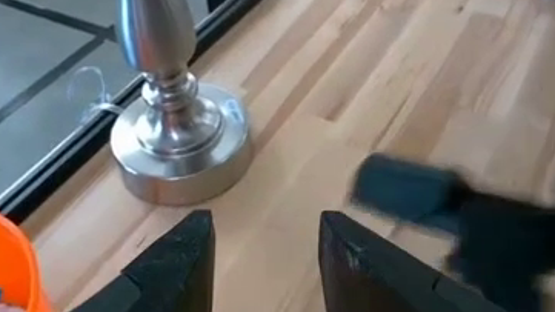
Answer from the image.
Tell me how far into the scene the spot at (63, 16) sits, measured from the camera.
246.6 centimeters.
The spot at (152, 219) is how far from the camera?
41.7 centimeters.
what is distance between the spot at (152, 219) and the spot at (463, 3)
45.2 centimeters.
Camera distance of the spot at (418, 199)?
16.9 centimeters.
